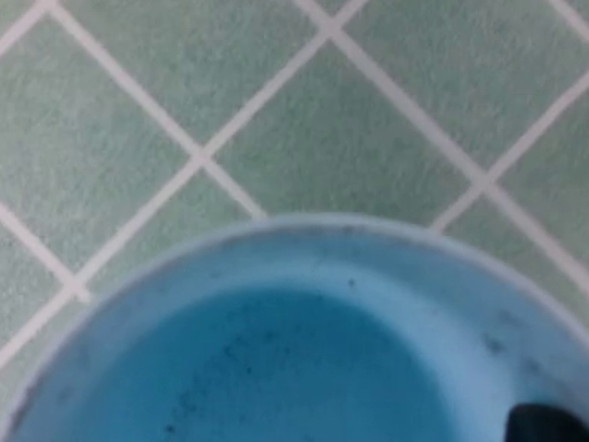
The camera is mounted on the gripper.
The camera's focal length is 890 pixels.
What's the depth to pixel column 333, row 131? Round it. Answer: 19 cm
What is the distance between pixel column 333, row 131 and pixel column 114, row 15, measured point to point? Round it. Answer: 5 cm
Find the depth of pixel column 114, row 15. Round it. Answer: 19 cm
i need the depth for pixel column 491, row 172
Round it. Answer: 20 cm
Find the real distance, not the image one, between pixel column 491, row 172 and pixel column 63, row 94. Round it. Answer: 9 cm
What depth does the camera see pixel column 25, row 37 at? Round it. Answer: 18 cm
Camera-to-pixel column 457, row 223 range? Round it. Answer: 20 cm
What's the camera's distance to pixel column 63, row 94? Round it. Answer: 18 cm
